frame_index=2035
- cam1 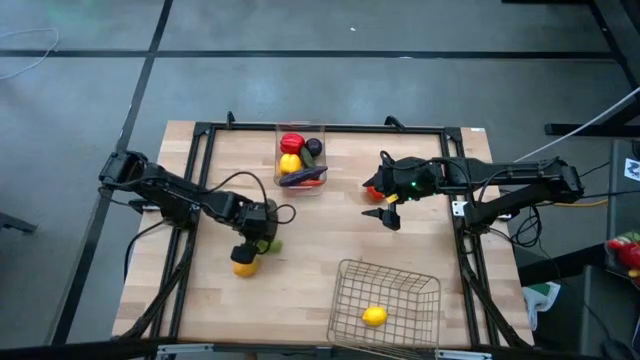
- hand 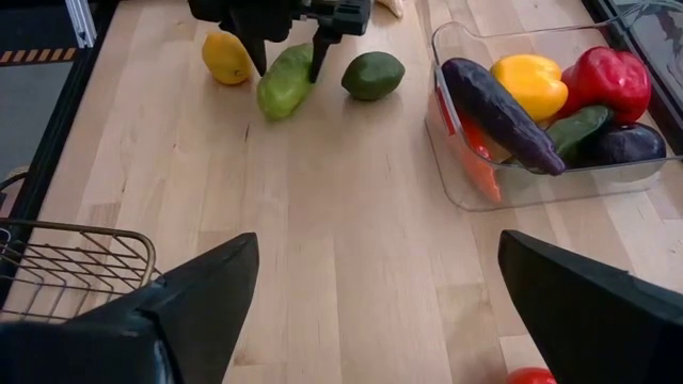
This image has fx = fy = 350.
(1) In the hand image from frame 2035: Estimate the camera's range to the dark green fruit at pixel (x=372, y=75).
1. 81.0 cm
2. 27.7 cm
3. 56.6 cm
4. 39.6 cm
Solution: 4
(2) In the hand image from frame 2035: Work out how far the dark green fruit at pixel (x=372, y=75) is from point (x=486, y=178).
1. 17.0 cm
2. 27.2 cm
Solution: 1
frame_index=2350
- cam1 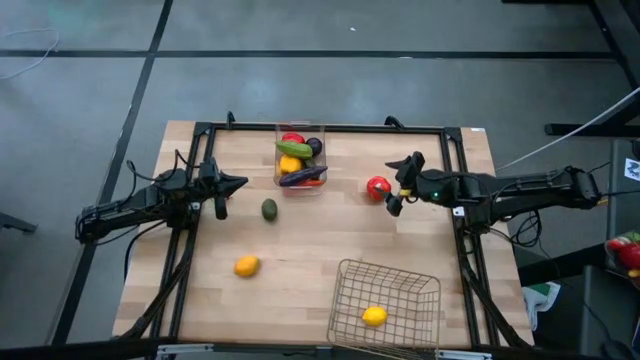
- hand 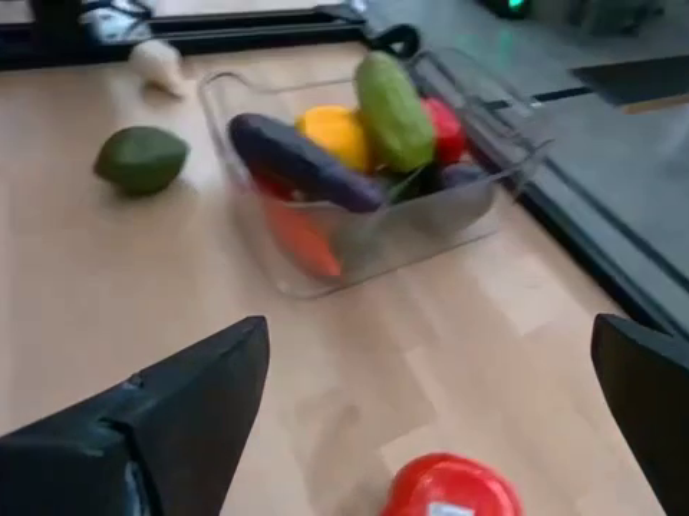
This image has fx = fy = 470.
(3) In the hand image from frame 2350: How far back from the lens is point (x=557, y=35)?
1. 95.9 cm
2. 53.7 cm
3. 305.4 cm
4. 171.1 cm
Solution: 3
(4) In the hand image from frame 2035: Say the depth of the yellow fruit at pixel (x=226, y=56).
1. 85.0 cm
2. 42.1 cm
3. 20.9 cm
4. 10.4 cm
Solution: 2
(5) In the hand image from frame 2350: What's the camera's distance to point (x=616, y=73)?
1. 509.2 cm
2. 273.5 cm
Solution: 2
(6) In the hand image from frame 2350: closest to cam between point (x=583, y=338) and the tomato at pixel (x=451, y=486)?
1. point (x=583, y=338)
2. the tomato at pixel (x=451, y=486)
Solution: 2
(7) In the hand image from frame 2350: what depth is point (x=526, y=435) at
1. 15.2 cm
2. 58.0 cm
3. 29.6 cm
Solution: 3
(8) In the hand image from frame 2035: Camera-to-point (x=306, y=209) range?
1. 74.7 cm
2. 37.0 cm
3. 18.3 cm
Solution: 2
